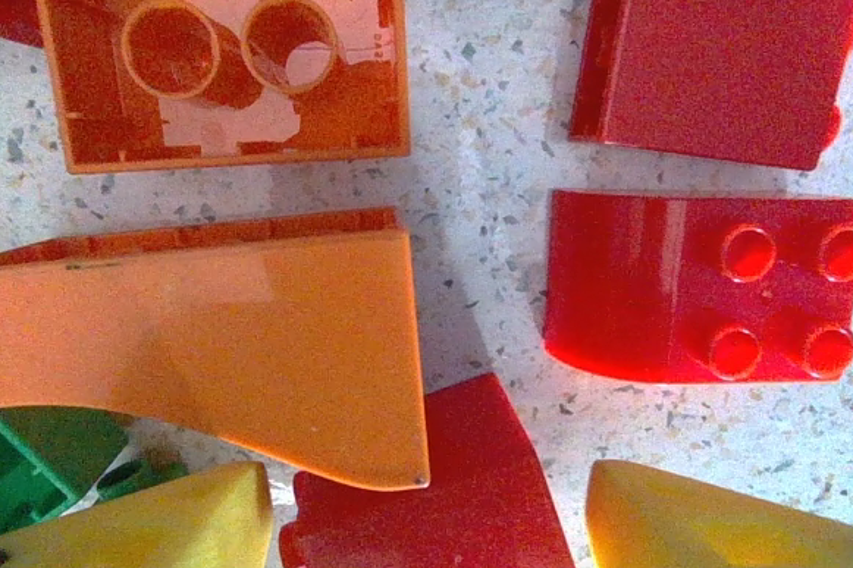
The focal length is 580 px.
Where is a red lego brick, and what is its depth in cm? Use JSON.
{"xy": [718, 43], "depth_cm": 8.9}
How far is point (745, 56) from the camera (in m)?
0.089
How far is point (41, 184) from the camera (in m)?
0.100
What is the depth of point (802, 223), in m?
0.090
